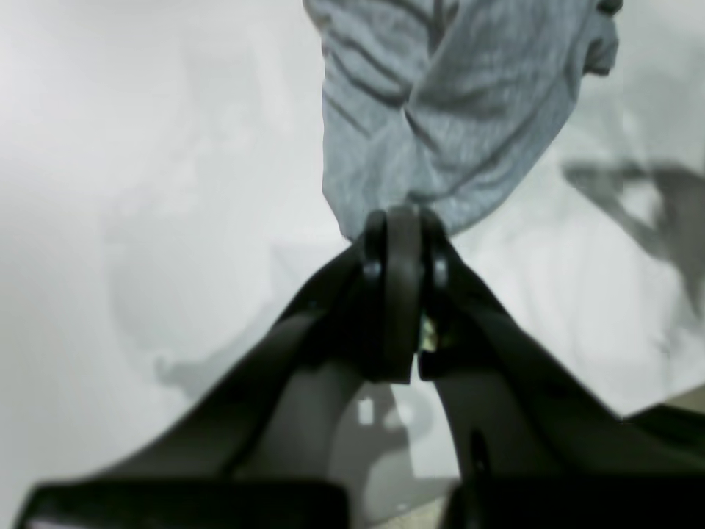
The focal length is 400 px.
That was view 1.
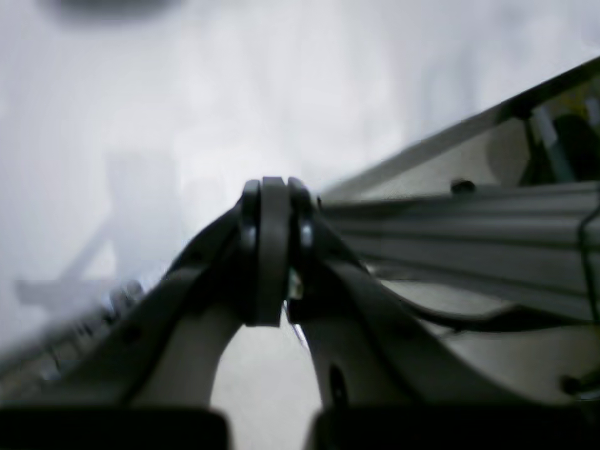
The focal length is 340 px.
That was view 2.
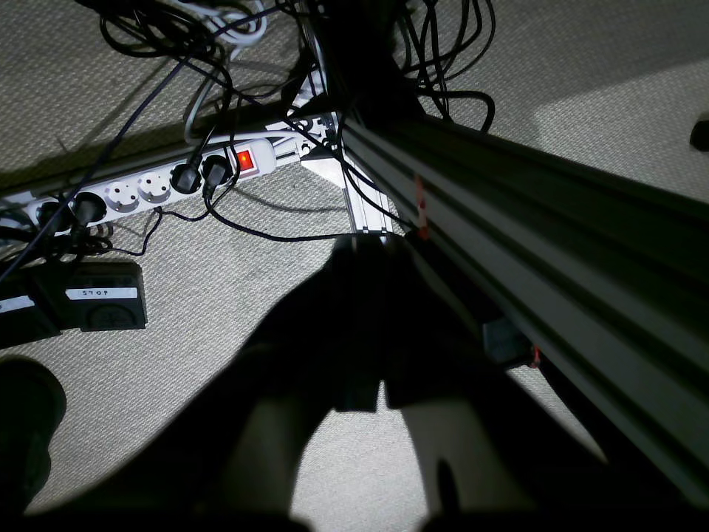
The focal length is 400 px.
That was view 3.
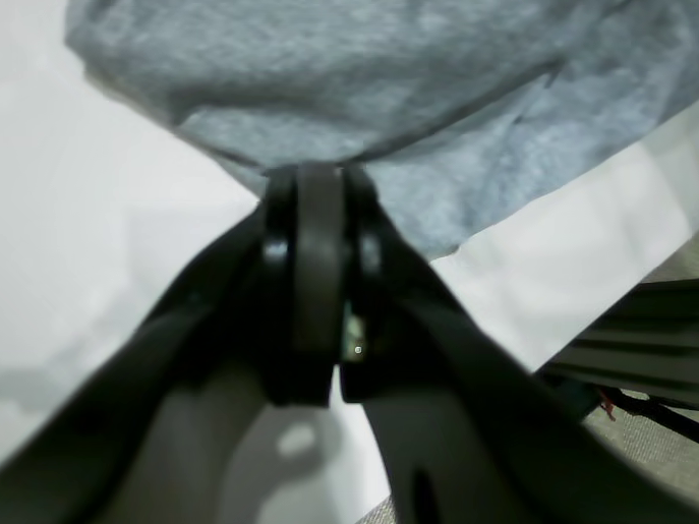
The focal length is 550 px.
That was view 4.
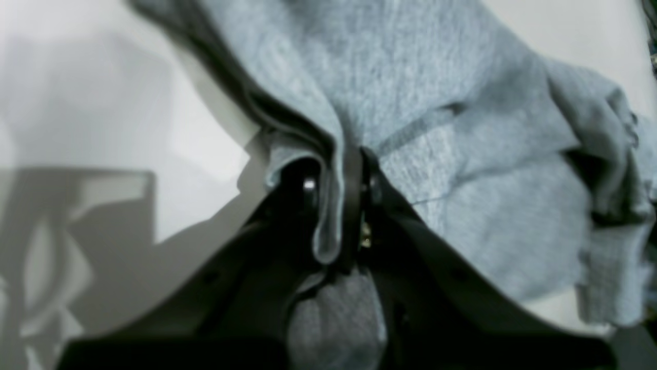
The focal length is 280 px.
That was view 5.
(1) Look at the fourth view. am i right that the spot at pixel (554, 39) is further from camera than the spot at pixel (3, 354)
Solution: yes
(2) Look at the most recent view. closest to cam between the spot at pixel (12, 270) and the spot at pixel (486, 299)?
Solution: the spot at pixel (486, 299)
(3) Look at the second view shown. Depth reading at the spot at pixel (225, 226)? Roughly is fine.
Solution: approximately 10 centimeters
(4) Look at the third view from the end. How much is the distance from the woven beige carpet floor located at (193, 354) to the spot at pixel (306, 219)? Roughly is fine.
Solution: approximately 35 centimeters
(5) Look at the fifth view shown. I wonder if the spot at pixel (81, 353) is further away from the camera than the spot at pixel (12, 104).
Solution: no
